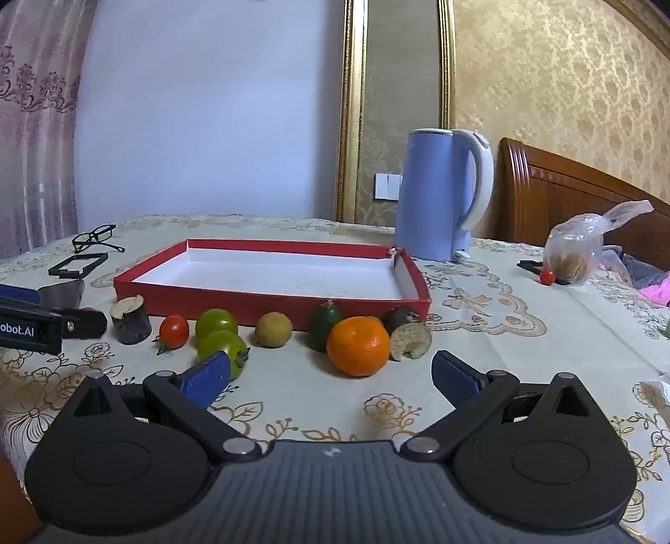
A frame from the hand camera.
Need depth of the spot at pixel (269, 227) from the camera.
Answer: 0.724 m.
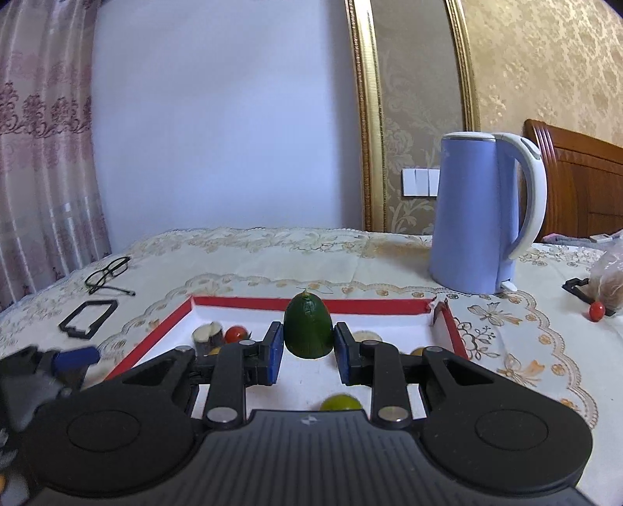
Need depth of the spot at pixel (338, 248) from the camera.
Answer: 0.606 m.
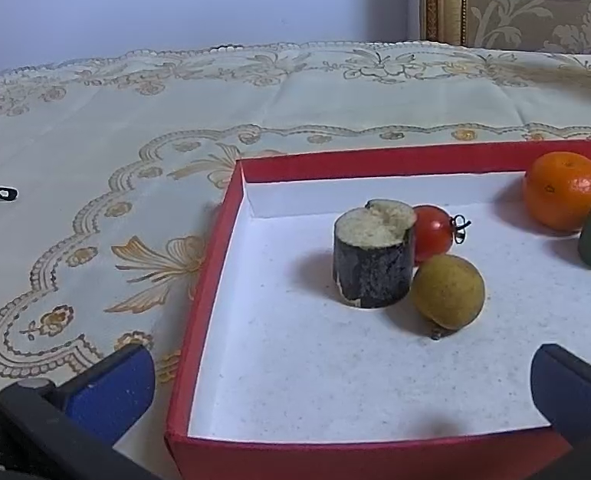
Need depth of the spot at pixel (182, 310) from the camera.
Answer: 0.247 m.
